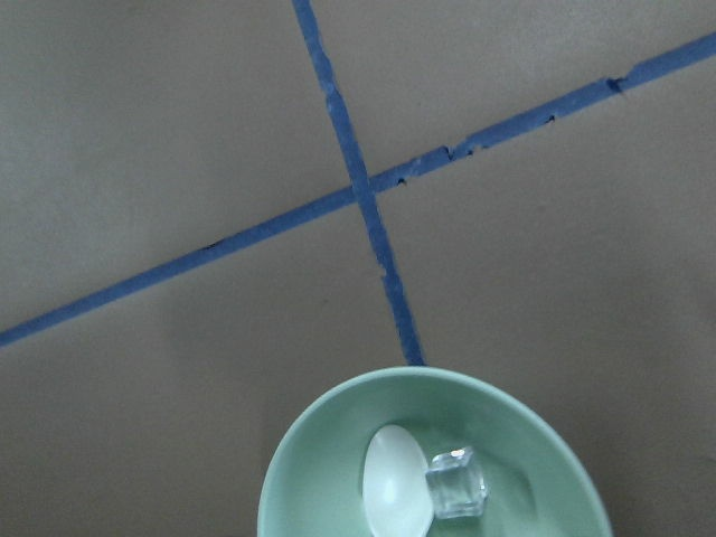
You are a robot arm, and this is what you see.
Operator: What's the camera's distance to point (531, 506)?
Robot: 217 mm or so.
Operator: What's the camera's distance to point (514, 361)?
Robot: 240 mm or so.
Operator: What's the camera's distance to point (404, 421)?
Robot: 242 mm or so.
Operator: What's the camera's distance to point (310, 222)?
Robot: 281 mm or so.
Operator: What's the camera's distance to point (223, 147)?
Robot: 303 mm or so.
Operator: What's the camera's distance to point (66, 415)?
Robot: 324 mm or so.
